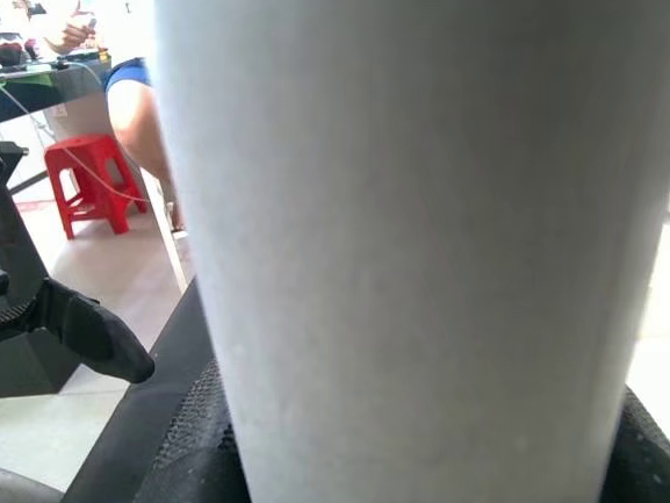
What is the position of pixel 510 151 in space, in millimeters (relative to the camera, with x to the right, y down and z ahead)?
(16, -9, 43)

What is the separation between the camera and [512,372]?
0.172 ft

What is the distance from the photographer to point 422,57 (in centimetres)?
4.0

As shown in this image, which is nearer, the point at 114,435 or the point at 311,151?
the point at 311,151

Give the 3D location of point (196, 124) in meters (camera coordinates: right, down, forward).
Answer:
(-0.014, -0.013, 0.047)

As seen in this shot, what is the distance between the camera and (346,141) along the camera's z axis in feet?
0.141

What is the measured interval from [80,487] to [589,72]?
0.930 feet

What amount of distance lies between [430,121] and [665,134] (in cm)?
2.4

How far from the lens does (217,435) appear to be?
0.211ft

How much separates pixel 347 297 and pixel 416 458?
0.024 meters

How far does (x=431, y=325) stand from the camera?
50 mm

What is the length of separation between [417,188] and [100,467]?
0.269m

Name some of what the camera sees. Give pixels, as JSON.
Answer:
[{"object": "red stool", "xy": [85, 181]}]

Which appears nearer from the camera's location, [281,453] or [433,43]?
[433,43]

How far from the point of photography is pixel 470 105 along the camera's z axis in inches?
1.63

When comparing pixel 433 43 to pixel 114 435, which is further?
pixel 114 435

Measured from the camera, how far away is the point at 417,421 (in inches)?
2.16

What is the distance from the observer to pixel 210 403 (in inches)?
2.68
